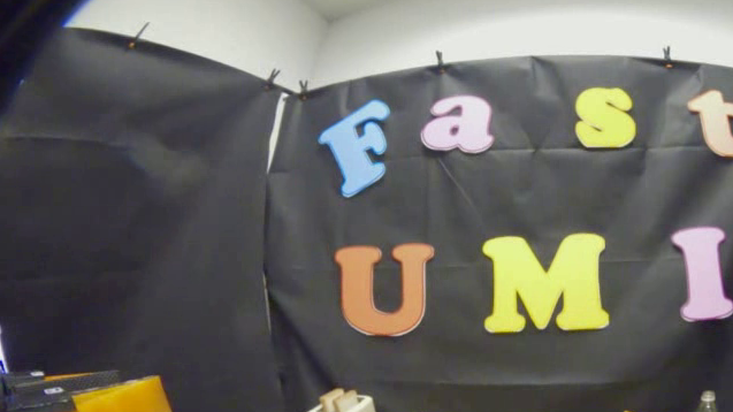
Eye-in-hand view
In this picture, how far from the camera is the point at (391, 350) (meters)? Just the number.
1.028
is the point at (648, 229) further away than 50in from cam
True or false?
False
